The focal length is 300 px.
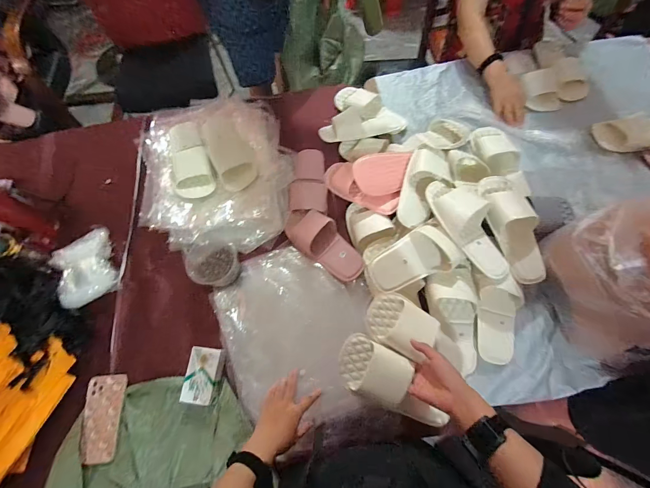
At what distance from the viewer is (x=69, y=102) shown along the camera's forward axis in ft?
4.61

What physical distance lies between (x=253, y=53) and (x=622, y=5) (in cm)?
140.0

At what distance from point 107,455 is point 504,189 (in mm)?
995

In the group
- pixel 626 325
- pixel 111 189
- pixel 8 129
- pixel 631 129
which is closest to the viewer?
pixel 626 325

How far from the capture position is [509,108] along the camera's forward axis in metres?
0.83

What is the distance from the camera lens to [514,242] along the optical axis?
64.9 cm

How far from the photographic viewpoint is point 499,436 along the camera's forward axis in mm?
405

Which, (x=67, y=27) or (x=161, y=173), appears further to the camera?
(x=67, y=27)

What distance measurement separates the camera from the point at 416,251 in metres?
0.68

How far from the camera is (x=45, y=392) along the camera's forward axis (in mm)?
625

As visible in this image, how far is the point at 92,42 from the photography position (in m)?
1.87

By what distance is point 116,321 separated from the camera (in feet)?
2.30

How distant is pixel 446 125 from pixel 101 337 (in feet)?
3.27

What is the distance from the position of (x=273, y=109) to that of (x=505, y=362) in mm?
891

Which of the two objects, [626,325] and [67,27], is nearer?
[626,325]

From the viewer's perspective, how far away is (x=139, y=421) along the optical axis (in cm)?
61.6

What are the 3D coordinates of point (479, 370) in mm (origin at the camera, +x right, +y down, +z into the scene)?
(322, 263, 633)

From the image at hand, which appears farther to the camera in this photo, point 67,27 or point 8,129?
point 67,27

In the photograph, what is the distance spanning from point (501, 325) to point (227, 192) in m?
0.73

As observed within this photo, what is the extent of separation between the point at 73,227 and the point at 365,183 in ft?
2.61

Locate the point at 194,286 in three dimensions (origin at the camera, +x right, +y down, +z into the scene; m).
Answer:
(-0.319, 0.104, 0.747)

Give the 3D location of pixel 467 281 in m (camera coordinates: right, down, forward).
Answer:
(0.317, 0.084, 0.677)

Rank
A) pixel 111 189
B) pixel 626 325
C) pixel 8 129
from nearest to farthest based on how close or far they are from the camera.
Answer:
pixel 626 325 → pixel 111 189 → pixel 8 129
